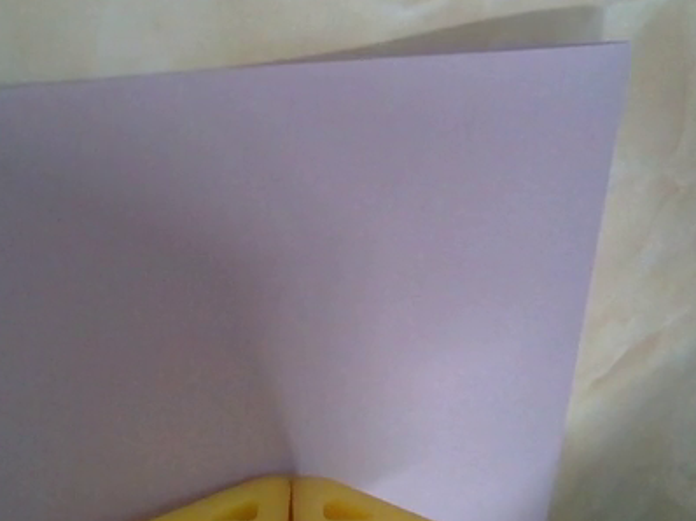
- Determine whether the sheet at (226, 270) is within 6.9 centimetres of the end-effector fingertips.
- Yes
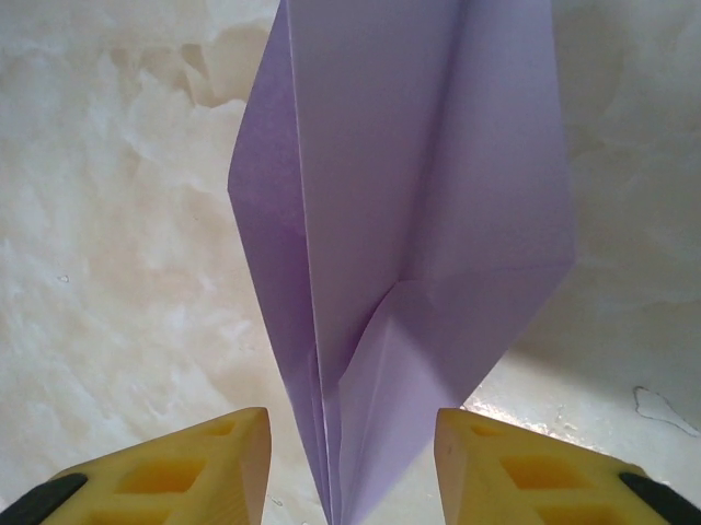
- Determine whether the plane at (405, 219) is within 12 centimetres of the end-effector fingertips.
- Yes
